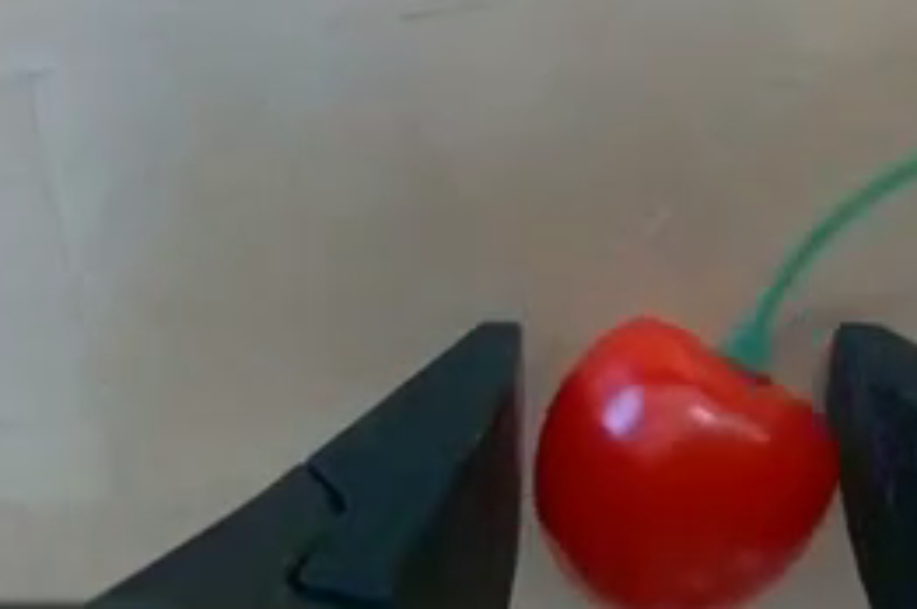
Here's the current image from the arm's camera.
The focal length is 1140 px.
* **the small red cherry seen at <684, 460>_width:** 2.4cm
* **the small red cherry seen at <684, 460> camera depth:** 9.4cm
